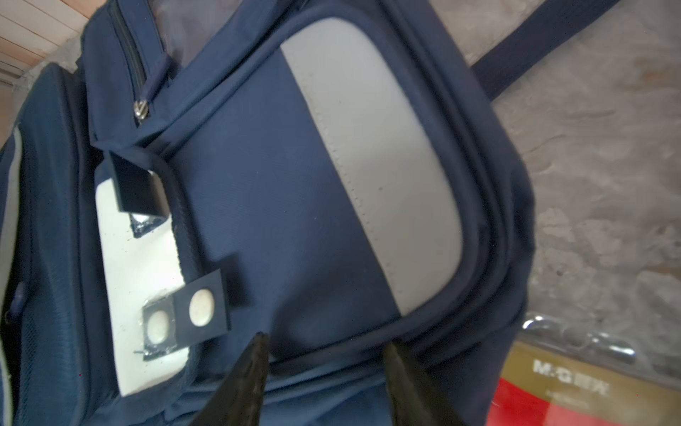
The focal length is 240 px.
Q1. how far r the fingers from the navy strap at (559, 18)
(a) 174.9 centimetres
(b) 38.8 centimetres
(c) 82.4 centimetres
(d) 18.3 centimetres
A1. d

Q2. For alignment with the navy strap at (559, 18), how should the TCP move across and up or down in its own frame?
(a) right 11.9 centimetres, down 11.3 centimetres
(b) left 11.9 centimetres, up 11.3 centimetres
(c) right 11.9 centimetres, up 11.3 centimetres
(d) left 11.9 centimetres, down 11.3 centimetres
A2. c

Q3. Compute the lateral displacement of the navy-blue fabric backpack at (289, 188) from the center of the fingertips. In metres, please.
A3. left 0.014 metres

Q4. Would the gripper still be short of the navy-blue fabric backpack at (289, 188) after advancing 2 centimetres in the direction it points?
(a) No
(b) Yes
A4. b

